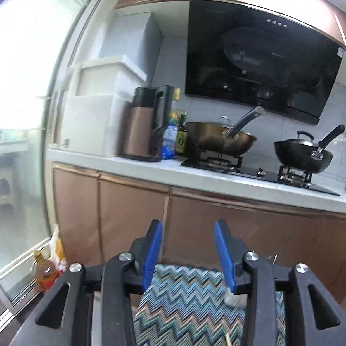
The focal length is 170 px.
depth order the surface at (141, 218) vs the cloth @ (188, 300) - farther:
The surface at (141, 218).
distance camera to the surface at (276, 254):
48.0 centimetres.
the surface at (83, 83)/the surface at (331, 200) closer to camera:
The surface at (331, 200).
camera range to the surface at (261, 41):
55.7 centimetres.
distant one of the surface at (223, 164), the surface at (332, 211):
The surface at (223, 164).
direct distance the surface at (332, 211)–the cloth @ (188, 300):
58.1 centimetres.
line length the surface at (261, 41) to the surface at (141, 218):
94.2 centimetres.
